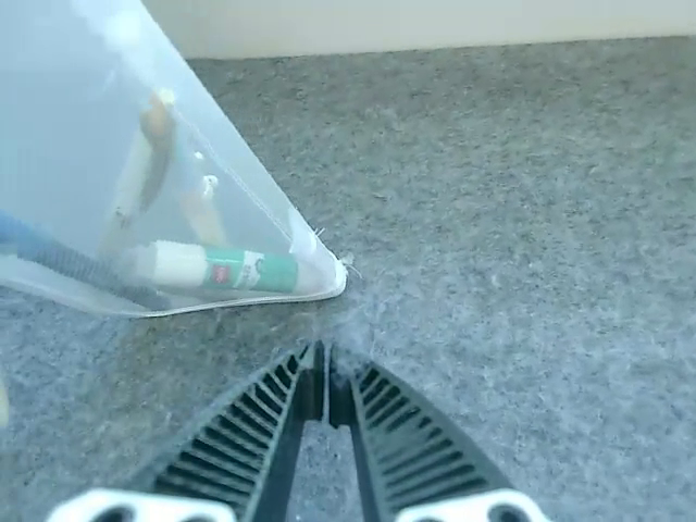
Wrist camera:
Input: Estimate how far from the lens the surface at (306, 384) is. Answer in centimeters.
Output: 11.6
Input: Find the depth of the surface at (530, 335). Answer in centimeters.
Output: 23.5
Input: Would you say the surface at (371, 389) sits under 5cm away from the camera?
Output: no
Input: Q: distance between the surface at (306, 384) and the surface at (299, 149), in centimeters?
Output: 27.4
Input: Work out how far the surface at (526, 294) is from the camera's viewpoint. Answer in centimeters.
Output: 25.0
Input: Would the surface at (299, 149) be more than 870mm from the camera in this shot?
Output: no
